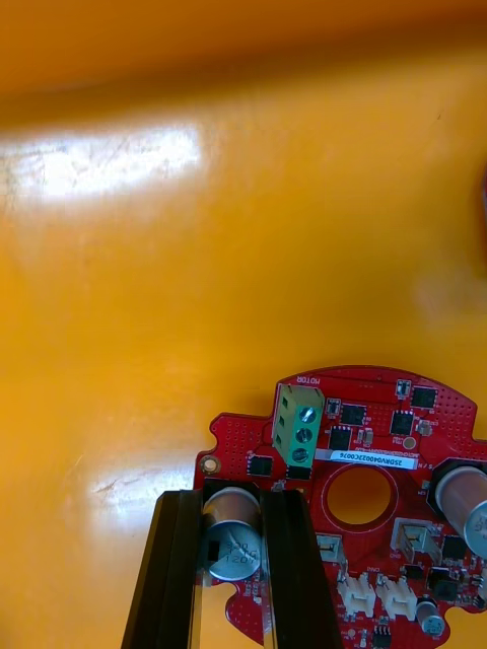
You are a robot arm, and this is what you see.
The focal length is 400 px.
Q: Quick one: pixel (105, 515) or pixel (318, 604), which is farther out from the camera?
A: pixel (105, 515)
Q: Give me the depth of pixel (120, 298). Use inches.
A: 4.8 inches
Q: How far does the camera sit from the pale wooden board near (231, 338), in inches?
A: not in this picture
